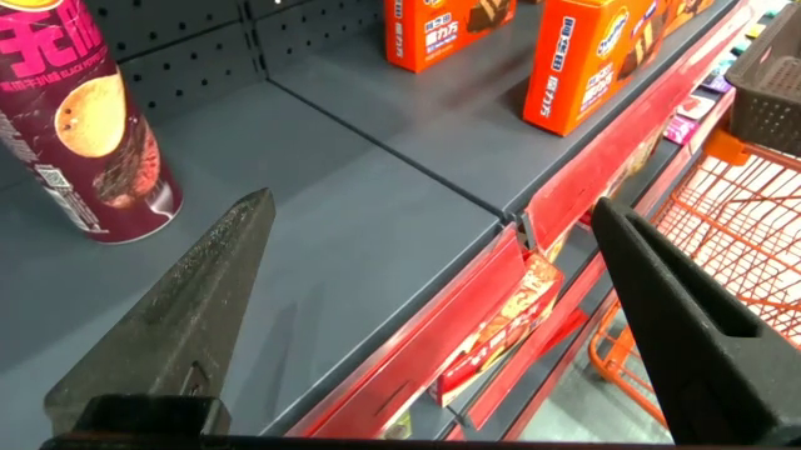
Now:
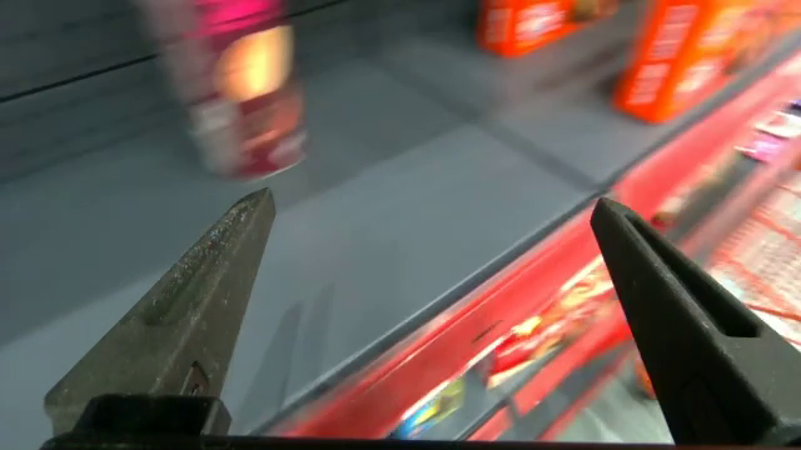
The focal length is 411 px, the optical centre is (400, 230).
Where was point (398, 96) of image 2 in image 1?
[296, 125]
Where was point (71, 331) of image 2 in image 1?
out of view
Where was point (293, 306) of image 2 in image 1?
hidden
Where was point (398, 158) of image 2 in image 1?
[293, 198]
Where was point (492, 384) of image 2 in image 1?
[444, 403]
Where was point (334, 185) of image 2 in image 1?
hidden
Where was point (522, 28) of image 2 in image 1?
[428, 40]
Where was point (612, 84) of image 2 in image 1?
[520, 93]
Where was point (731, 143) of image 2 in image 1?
[641, 143]
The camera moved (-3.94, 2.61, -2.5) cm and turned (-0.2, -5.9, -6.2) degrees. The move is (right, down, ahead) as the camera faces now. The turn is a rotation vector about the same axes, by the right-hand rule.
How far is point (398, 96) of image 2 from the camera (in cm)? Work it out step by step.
Match in image 1: (296, 125)
Lens distortion: small
Without the rotation = (296, 125) rotated by (0.2, 5.9, 6.2) degrees = (352, 117)
Parallax in x = 352 - 398 = -46 px
Pixels from centre = 352 - 400 = -48 px
Depth = (focal length × move right - pixels from centre × move ahead) / parallax = (411 × (-3.94) - (-48) × (-2.5)) / (-46) = (-1619.34 - 120) / (-46) = -1739.34 / (-46) = 37.8 cm
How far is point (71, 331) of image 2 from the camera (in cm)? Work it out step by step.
Match in image 1: out of view, so can't triangulate
Depth by eye ≈ 21.6 cm
